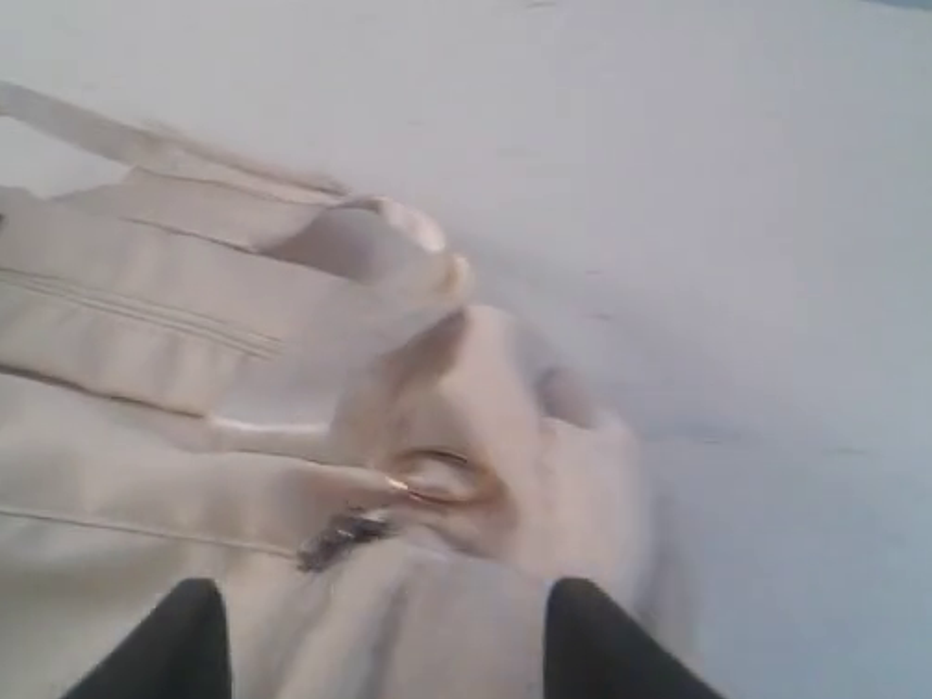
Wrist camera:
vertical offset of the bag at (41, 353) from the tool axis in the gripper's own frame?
Go 27 millimetres down.
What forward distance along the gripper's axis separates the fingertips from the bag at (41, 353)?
Approximately 226 millimetres.
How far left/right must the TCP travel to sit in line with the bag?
Best guess: 123 millimetres to the left.
